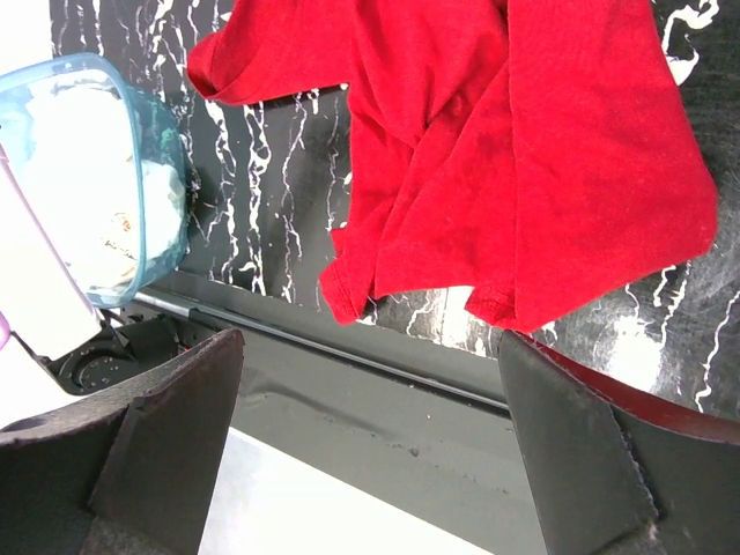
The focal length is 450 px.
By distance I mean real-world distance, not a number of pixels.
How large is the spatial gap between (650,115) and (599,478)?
0.233 metres

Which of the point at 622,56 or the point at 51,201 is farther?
the point at 51,201

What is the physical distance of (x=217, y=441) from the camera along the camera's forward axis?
0.126 metres

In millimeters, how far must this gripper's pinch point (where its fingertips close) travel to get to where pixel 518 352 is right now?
47

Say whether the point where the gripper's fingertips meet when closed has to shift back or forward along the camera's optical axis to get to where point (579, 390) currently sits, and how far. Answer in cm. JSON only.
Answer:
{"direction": "back", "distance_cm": 5.6}

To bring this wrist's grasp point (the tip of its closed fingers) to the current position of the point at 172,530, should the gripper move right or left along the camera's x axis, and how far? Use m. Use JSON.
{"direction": "left", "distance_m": 0.043}

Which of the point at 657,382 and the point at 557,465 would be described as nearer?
the point at 557,465

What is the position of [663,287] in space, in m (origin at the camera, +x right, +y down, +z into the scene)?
(0.178, 0.003, 0.276)

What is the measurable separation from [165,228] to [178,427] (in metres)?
0.413

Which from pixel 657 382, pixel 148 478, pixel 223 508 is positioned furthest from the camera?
pixel 223 508

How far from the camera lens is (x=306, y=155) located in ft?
1.318

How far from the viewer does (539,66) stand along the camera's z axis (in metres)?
0.256

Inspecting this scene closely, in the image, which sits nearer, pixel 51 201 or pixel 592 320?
pixel 592 320

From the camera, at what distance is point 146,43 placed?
1.609ft

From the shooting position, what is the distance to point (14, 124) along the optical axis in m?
0.562

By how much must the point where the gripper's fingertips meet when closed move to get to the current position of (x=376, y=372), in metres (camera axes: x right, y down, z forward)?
(0.003, 0.060, 0.251)

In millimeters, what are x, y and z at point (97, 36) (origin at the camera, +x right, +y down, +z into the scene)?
(-331, -294, 534)

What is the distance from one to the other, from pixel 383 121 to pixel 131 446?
0.991ft

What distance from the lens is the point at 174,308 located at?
53.5 centimetres

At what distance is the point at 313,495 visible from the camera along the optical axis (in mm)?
458

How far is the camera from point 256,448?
0.493m

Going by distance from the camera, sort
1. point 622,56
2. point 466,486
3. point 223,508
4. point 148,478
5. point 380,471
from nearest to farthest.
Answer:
point 148,478, point 622,56, point 466,486, point 380,471, point 223,508

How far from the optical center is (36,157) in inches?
22.13

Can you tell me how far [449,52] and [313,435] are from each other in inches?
13.90

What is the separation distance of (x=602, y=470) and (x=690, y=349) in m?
0.243

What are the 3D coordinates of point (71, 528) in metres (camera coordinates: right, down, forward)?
(-0.045, 0.037, 0.067)

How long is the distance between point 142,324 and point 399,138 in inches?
14.22
